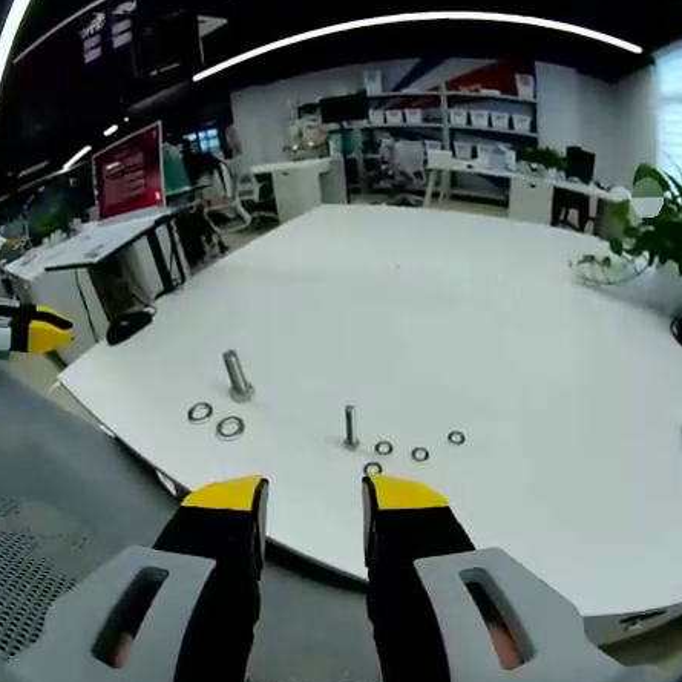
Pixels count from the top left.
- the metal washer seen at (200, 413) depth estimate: 40.6cm.
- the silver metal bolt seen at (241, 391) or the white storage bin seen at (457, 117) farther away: The white storage bin.
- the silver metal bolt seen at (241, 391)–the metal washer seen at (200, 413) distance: 6.4cm.
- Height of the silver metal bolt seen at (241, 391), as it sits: 6.7cm.
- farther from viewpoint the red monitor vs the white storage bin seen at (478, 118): The white storage bin.
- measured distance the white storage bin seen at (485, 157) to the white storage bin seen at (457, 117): 224.8cm.
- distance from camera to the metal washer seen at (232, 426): 37.9cm.
